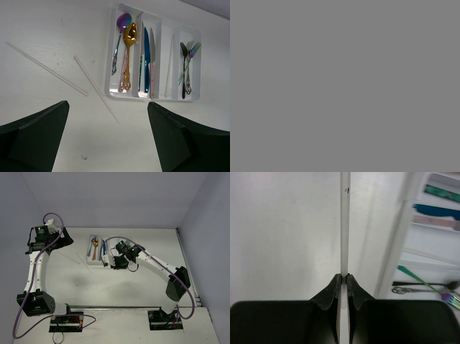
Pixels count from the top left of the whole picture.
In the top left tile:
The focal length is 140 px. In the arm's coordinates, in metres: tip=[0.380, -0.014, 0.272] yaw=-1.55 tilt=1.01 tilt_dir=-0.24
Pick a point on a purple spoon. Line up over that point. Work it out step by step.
Purple spoon: pixel (124, 19)
Where the gripper would land: (76, 100)
Error right in the picture ≈ 0.125 m
Error up in the picture ≈ 0.239 m
Picture right, in the arm's axes = (cos(yaw), sin(yaw)) = (cos(-1.55), sin(-1.55)) = (0.021, -1.000)
Picture up, in the arm's axes = (-sin(yaw), cos(yaw)) = (1.000, 0.021)
Move = error right · picture right + error up · picture up = 0.125 · (0.021, -1.000) + 0.239 · (1.000, 0.021) = (0.242, -0.120) m
Goal = tip + move = (0.380, -0.014) + (0.242, -0.120) = (0.622, -0.134) m
Length of the move = √(0.242² + (-0.120)²) = 0.270 m
Lined up before the move (within 0.02 m)? 0.270 ≥ 0.02, so no
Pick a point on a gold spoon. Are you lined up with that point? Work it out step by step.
Gold spoon: pixel (129, 34)
Where the gripper would land: (76, 100)
Error right in the picture ≈ 0.141 m
Error up in the picture ≈ 0.196 m
Picture right, in the arm's axes = (cos(yaw), sin(yaw)) = (cos(-1.55), sin(-1.55)) = (0.021, -1.000)
Picture up, in the arm's axes = (-sin(yaw), cos(yaw)) = (1.000, 0.021)
Move = error right · picture right + error up · picture up = 0.141 · (0.021, -1.000) + 0.196 · (1.000, 0.021) = (0.199, -0.137) m
Goal = tip + move = (0.380, -0.014) + (0.199, -0.137) = (0.579, -0.151) m
Length of the move = √(0.199² + (-0.137)²) = 0.242 m
Lined up (within 0.02 m)? 0.242 ≥ 0.02, so no
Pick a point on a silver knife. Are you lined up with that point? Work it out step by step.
Silver knife: pixel (152, 60)
Where the gripper would land: (76, 100)
Error right in the picture ≈ 0.239 m
Error up in the picture ≈ 0.133 m
Picture right, in the arm's axes = (cos(yaw), sin(yaw)) = (cos(-1.55), sin(-1.55)) = (0.021, -1.000)
Picture up, in the arm's axes = (-sin(yaw), cos(yaw)) = (1.000, 0.021)
Move = error right · picture right + error up · picture up = 0.239 · (0.021, -1.000) + 0.133 · (1.000, 0.021) = (0.138, -0.236) m
Goal = tip + move = (0.380, -0.014) + (0.138, -0.236) = (0.518, -0.250) m
Length of the move = √(0.138² + (-0.236)²) = 0.273 m
Lined up (within 0.02 m)? 0.273 ≥ 0.02, so no
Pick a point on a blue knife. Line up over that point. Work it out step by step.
Blue knife: pixel (146, 53)
Where the gripper would land: (76, 100)
Error right in the picture ≈ 0.216 m
Error up in the picture ≈ 0.153 m
Picture right, in the arm's axes = (cos(yaw), sin(yaw)) = (cos(-1.55), sin(-1.55)) = (0.021, -1.000)
Picture up, in the arm's axes = (-sin(yaw), cos(yaw)) = (1.000, 0.021)
Move = error right · picture right + error up · picture up = 0.216 · (0.021, -1.000) + 0.153 · (1.000, 0.021) = (0.158, -0.213) m
Goal = tip + move = (0.380, -0.014) + (0.158, -0.213) = (0.538, -0.227) m
Length of the move = √(0.158² + (-0.213)²) = 0.265 m
Lined up before the move (within 0.02 m)? 0.265 ≥ 0.02, so no
